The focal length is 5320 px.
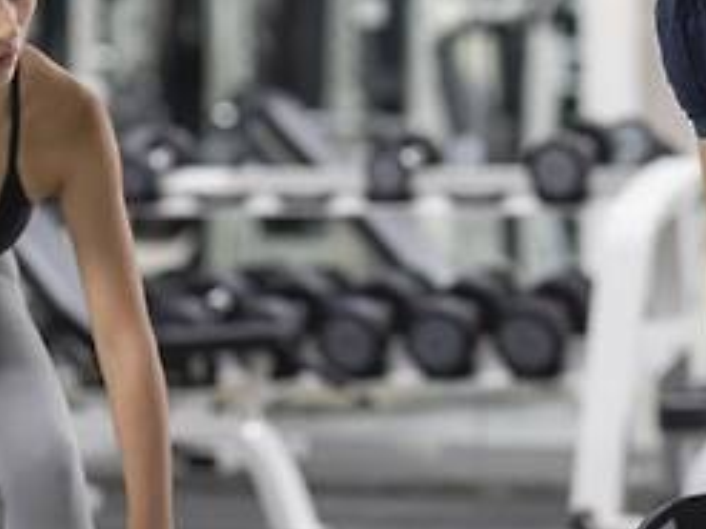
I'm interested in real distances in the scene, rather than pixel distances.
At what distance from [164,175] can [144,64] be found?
4.11 m

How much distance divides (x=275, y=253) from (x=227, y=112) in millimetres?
864

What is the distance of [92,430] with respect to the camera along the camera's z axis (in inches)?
475

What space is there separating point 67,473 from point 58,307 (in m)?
4.54

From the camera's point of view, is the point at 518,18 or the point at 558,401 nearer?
the point at 558,401

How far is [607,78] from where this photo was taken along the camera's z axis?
1337 cm

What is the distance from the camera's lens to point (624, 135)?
36.6 feet

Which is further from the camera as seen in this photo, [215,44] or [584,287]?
[215,44]

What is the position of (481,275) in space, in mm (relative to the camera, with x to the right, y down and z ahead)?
(284, 25, 11755)

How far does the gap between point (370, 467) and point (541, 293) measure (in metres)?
1.12

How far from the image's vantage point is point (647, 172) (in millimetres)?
10053

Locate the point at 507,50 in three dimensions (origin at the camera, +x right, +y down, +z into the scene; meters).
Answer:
(0.42, -0.59, 14.63)

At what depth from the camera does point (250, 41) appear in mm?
15554

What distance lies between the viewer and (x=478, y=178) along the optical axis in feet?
37.4

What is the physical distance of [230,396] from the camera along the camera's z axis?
33.5 ft

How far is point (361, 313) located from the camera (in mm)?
10748

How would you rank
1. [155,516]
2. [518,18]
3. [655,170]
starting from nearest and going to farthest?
[155,516]
[655,170]
[518,18]

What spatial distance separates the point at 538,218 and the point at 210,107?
9.27ft

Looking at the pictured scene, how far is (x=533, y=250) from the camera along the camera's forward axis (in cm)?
1307

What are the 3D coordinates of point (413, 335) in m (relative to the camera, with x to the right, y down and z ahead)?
(0.12, 0.14, 10.76)

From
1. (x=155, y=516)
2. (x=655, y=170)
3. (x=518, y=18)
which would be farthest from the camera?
(x=518, y=18)

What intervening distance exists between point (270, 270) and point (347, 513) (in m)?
1.21

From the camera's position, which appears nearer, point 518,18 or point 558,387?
point 558,387
